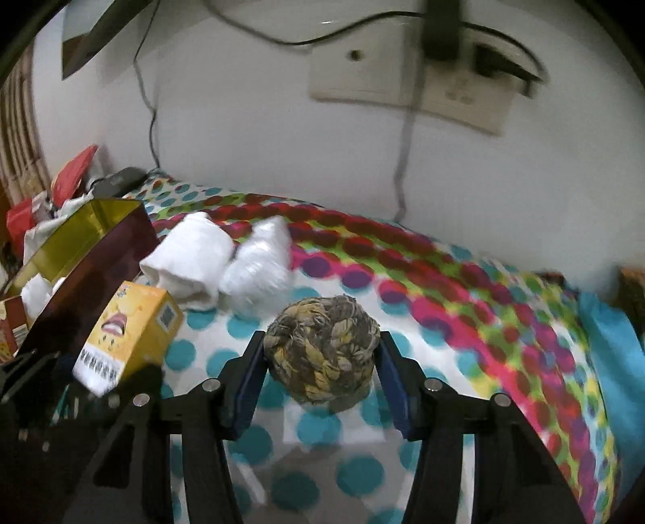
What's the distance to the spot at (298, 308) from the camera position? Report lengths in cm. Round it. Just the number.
10
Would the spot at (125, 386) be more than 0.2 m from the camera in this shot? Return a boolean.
false
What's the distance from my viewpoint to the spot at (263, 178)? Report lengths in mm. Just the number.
273
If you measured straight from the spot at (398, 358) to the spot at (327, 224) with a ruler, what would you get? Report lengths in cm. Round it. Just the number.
17
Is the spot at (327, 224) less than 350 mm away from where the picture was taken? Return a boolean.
true
